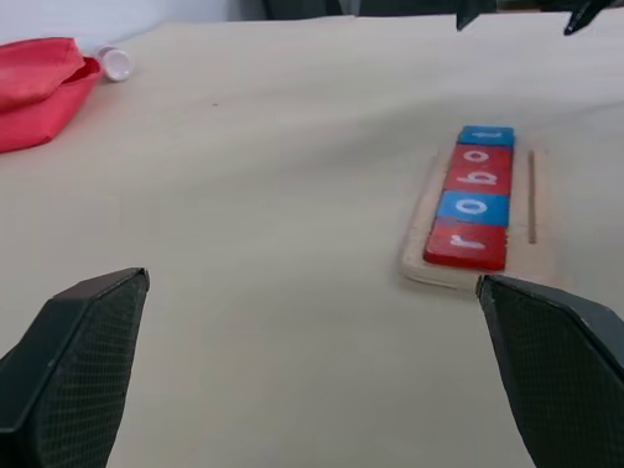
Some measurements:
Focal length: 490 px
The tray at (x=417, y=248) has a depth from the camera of 22.2 centimetres.
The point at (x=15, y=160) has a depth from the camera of 38.0 centimetres.
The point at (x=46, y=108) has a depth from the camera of 41.6 centimetres.
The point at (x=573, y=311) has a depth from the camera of 7.4 centimetres.
